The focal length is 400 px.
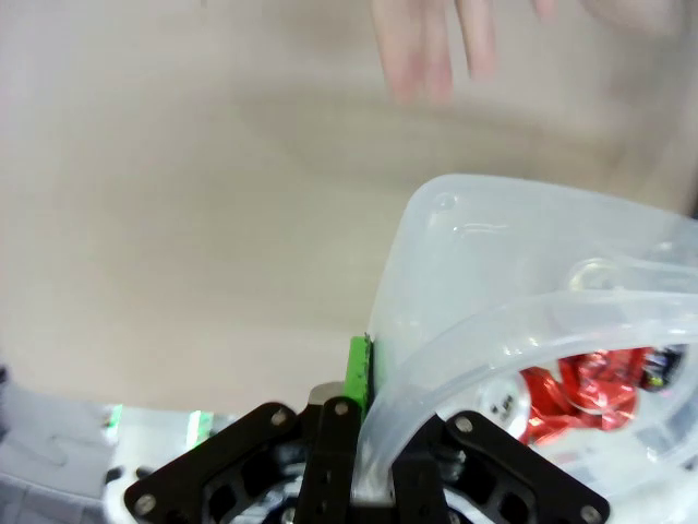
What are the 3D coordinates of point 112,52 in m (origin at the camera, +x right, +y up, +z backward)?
(-0.181, 0.165, -0.233)

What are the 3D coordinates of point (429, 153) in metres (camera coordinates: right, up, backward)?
(0.065, 0.093, -0.310)

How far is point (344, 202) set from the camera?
32.4 centimetres

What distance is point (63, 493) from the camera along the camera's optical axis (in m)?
2.087

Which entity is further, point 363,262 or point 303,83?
point 363,262

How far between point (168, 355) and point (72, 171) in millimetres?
212

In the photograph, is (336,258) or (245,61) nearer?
(245,61)

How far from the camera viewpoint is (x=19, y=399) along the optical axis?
1.561 metres

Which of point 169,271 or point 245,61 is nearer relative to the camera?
point 245,61

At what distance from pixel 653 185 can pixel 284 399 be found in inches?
19.60

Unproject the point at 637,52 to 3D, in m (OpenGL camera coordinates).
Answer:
(0.283, 0.210, -0.270)

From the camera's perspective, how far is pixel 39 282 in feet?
1.052

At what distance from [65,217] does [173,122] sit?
14.1 centimetres

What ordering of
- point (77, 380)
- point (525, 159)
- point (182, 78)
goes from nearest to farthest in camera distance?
1. point (182, 78)
2. point (525, 159)
3. point (77, 380)

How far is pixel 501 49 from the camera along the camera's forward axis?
0.269 m

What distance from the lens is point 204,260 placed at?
1.099ft

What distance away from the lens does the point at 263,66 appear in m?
0.260

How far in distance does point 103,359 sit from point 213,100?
0.311m

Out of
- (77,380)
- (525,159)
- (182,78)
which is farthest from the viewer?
(77,380)

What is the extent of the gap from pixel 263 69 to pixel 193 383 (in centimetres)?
33.4

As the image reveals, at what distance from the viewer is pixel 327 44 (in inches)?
10.13

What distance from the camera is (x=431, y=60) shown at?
27.1cm

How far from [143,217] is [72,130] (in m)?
0.101
